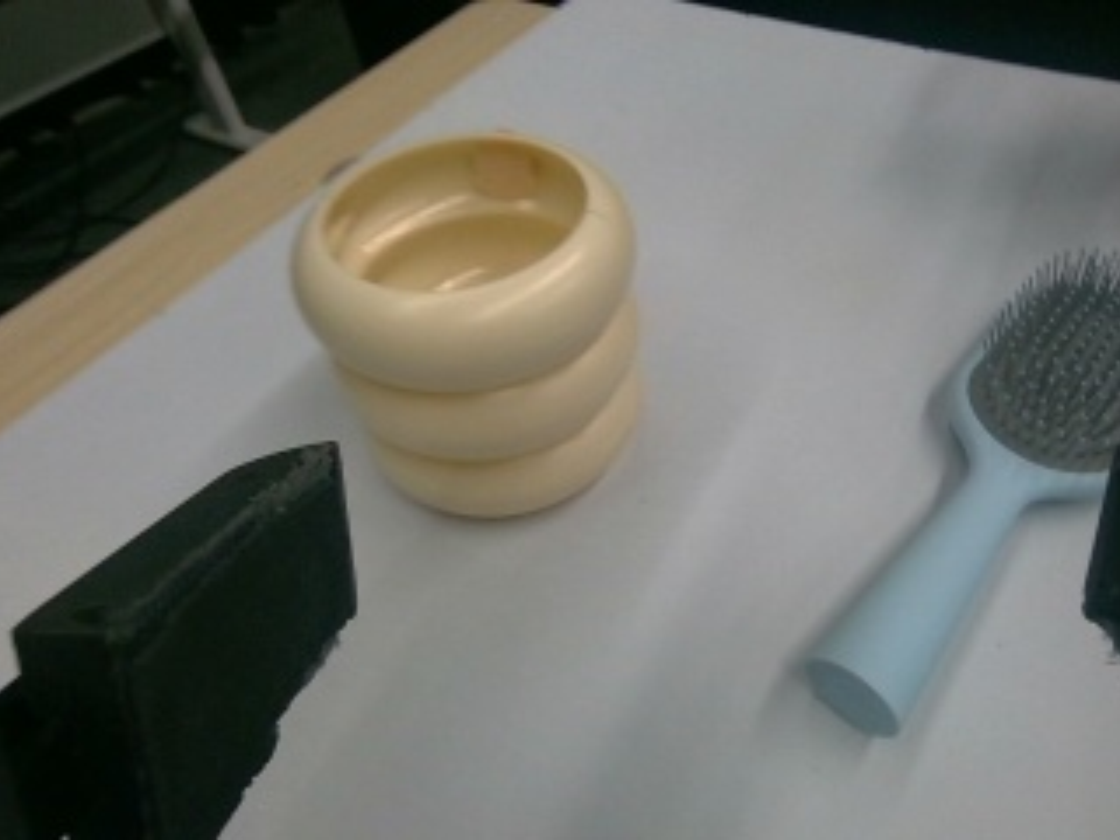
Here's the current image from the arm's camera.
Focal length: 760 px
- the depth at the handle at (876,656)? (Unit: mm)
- I'd estimate 209 mm.
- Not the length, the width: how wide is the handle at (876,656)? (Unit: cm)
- Close to 2.7 cm.
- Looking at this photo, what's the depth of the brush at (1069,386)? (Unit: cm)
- It's about 26.4 cm away.
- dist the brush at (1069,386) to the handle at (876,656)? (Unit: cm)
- roughly 12.6 cm
